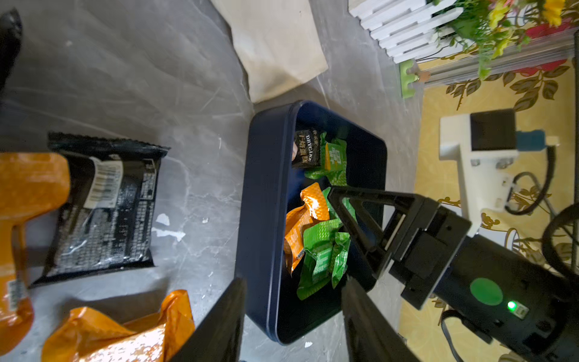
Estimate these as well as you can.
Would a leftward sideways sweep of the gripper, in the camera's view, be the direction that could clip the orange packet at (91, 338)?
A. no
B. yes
B. yes
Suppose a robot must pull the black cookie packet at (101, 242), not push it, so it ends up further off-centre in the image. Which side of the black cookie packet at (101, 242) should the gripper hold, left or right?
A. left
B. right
A. left
